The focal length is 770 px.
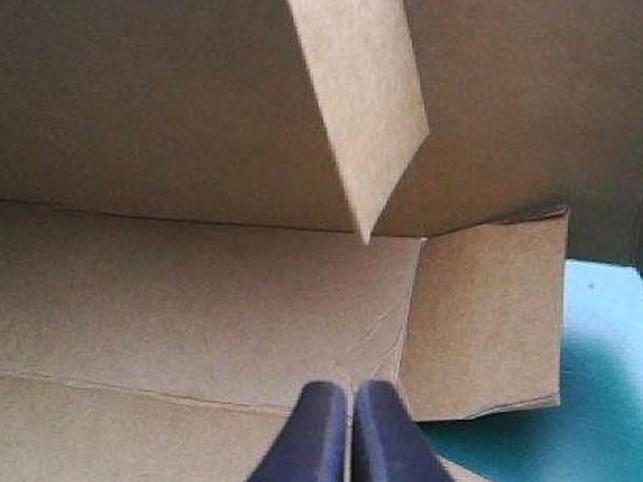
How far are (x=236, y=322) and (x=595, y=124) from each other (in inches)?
7.75

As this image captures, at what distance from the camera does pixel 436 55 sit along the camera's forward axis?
1.003 feet

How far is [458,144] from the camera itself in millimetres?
338

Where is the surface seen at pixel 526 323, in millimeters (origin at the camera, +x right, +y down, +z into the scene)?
(87, 35, 325)

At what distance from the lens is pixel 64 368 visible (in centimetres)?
39.7

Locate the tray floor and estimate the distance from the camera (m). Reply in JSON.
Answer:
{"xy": [167, 311], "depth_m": 0.404}

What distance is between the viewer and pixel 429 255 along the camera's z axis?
385 millimetres

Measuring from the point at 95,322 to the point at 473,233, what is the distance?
0.657 feet

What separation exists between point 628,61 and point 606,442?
167 millimetres

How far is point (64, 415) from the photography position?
382mm

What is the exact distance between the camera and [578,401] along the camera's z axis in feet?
1.175

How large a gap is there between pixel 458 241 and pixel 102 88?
0.583 feet

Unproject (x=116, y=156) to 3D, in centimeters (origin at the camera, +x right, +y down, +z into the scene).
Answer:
(-9.3, -3.8, 35.3)

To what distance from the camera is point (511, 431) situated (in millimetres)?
353

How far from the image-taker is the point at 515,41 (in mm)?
292

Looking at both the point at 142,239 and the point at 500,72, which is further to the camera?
the point at 142,239
